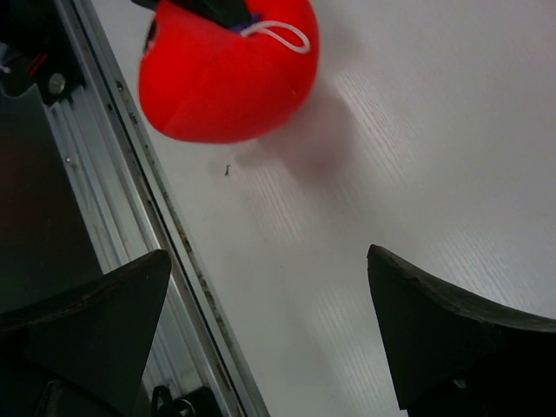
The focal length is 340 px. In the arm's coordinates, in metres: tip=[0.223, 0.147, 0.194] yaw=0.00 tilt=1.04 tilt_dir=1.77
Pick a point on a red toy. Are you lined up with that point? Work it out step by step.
Red toy: at (217, 84)
Where the gripper would land if lowered vertically: (338, 255)
Error right in the picture ~ -0.034 m
Error up in the picture ~ 0.092 m
Picture right, in the arm's axes = (cos(yaw), sin(yaw)) = (cos(0.00), sin(0.00)) = (1.000, 0.000)
Picture up, in the arm's axes = (-sin(yaw), cos(yaw)) = (0.000, 1.000)
Move = error right * picture right + error up * picture up = -0.034 * (1.000, 0.000) + 0.092 * (0.000, 1.000) = (-0.034, 0.092) m
New position = tip + move = (0.223, 0.147) + (-0.034, 0.092) = (0.189, 0.239) m
Distance to move = sqrt((-0.034)**2 + 0.092**2) = 0.098 m
Lined up (within 0.02 m)? 0.098 >= 0.02, so no
